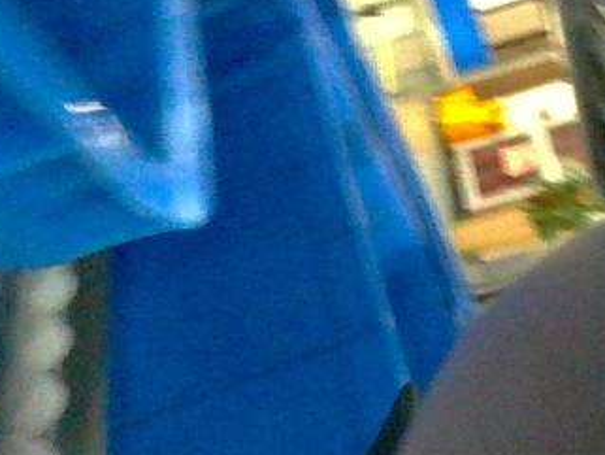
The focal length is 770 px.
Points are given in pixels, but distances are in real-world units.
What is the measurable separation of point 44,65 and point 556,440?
94mm

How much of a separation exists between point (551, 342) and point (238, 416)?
332mm

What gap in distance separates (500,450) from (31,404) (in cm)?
33.9

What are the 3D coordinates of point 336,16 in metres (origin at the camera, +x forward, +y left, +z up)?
(0.953, -0.044, 0.264)

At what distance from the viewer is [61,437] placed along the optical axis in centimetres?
38.7

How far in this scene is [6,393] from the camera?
350 millimetres

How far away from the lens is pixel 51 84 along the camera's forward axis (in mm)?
122

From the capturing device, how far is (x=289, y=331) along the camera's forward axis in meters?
0.410

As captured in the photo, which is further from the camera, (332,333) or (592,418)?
(332,333)

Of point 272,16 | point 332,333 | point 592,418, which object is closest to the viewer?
point 592,418

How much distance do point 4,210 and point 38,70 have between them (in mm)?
33

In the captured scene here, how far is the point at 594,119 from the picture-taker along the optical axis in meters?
1.042

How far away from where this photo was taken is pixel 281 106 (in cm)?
53.2

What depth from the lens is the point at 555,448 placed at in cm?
6.6

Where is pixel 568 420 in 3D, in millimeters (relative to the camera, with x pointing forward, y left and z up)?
(66, -24, -18)

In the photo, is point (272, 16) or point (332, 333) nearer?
point (332, 333)

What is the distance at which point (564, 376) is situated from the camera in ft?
0.226

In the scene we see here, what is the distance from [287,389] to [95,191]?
0.862 ft

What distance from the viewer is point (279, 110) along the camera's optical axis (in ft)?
1.738

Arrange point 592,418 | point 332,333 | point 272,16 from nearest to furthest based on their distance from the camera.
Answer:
point 592,418, point 332,333, point 272,16

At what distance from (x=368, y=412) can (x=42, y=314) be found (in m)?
0.171

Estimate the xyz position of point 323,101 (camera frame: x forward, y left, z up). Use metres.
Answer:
(0.515, -0.015, 0.085)
